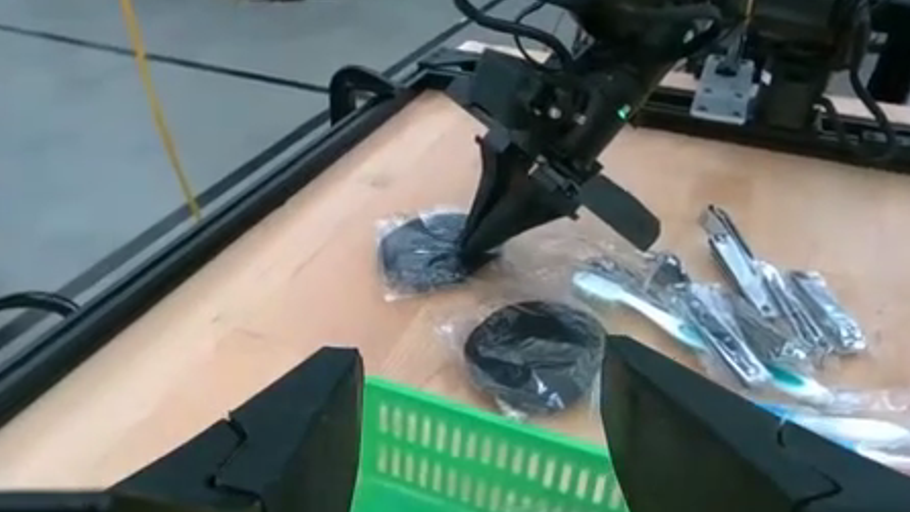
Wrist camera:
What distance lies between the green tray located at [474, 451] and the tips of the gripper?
7.6 inches
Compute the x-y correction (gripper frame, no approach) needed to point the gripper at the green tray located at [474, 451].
0.6 inches to the right and 5.1 inches down
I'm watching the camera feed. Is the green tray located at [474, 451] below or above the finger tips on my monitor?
below
